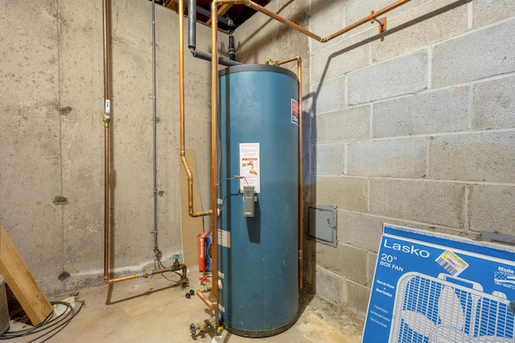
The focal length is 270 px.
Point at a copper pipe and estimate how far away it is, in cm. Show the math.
Location: (300, 161)
Opposite edges: (297, 56), (302, 286)
Size in the image = √((302 - 297)² + (286 - 56)²) = 230 px
Actual size ≈ 138.6 cm
Depth = focal length × actual size / size in the image = 270 × 138.6 / 230 = 162.7 cm
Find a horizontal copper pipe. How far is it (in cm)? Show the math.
Location: (150, 274)
Opposite edges: (105, 280), (186, 268)
Size in the image = √((186 - 105)² + (280 - 268)²) = 82 px
Actual size ≈ 54.2 cm
Depth = focal length × actual size / size in the image = 270 × 54.2 / 82 = 178.5 cm
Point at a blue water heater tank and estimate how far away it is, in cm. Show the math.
Location: (261, 210)
Opposite edges: (259, 65), (259, 335)
Size in the image = 335 - 65 = 270 px
Actual size ≈ 137.0 cm
Depth = focal length × actual size / size in the image = 270 × 137.0 / 270 = 137.0 cm
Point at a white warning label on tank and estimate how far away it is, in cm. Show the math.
Location: (249, 165)
Opposite edges: (249, 143), (254, 191)
Size in the image = √((254 - 249)² + (191 - 143)²) = 48 px
Actual size ≈ 24.1 cm
Depth = focal length × actual size / size in the image = 270 × 24.1 / 48 = 135.6 cm
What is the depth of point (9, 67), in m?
1.59
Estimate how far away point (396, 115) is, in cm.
135.8
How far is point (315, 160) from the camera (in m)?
1.72
